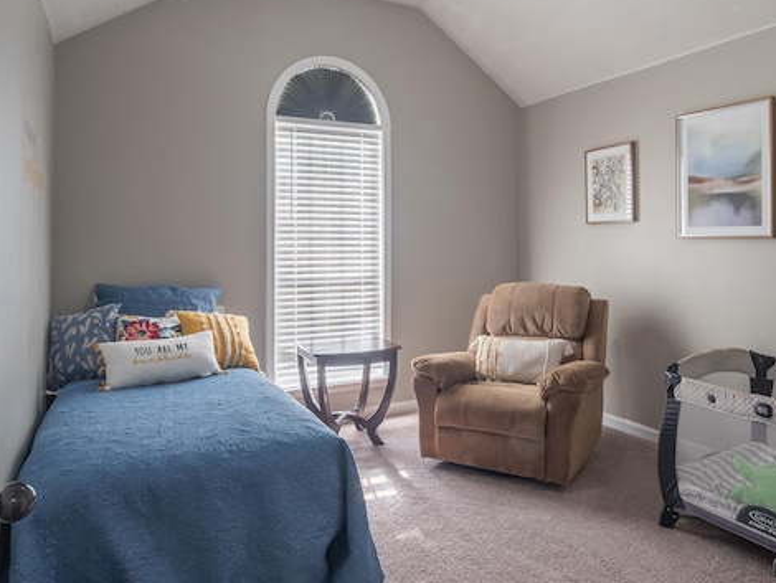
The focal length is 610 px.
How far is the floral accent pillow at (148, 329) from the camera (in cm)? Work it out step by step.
Edges: (116, 328), (181, 328)
Real span ≈ 34.8 cm
Span in pixels = 181 - 116 = 65 px
Depth = focal length * real span / span in pixels = 610 * 34.8 / 65 = 326.6 cm
